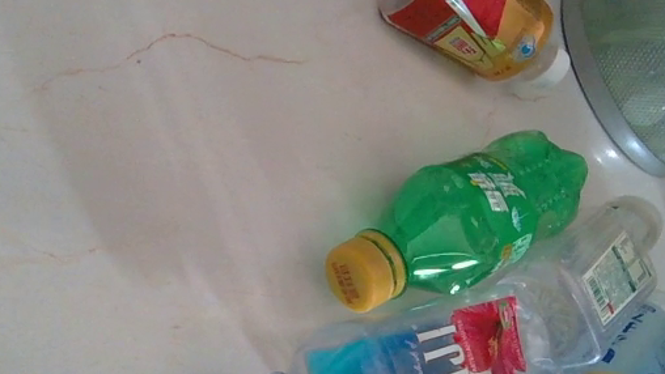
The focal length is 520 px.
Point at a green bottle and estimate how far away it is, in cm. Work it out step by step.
Position in the image: (464, 219)
Edges: (426, 168), (487, 276)
Apparent span = √((487 - 426)² + (276 - 168)²) = 124 px
Physical span ≈ 5.6 cm
Depth = focal length · physical span / apparent span = 520 · 5.6 / 124 = 23.5 cm
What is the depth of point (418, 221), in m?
0.224
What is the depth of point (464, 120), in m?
0.330
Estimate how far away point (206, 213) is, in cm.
21.6
